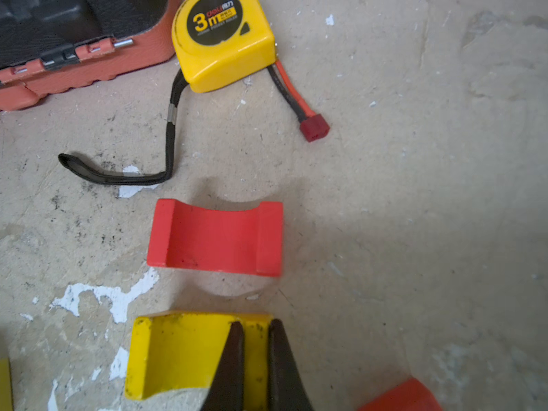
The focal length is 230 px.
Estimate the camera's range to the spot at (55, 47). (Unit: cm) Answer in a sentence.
The z-distance from the camera to the spot at (55, 47) is 13 cm.

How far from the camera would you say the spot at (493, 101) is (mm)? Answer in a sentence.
Seen from the camera, the spot at (493, 101) lies at a depth of 136 mm.

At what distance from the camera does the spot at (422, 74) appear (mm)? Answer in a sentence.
Relative to the camera, the spot at (422, 74) sits at a depth of 143 mm.

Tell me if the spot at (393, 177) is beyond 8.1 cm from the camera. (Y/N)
Y

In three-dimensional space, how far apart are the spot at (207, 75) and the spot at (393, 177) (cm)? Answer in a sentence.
The vector from the spot at (207, 75) to the spot at (393, 177) has a length of 12 cm.

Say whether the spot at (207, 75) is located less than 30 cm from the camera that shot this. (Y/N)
Y

